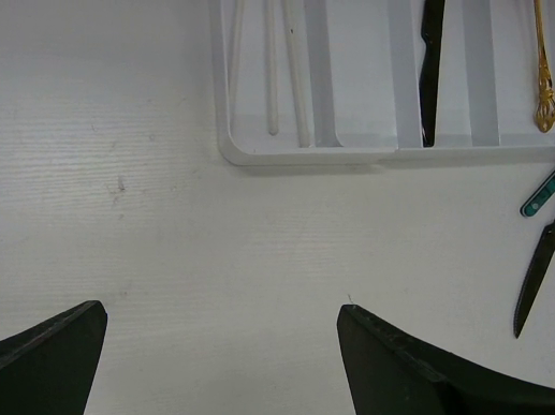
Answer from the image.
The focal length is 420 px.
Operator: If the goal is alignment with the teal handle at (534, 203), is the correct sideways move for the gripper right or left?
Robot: right
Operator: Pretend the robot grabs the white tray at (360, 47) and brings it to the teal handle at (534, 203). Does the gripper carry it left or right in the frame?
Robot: right
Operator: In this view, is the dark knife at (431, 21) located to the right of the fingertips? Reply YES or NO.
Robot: YES
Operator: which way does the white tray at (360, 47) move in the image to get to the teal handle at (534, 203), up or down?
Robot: down
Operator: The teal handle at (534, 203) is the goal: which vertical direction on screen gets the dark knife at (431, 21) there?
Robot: down
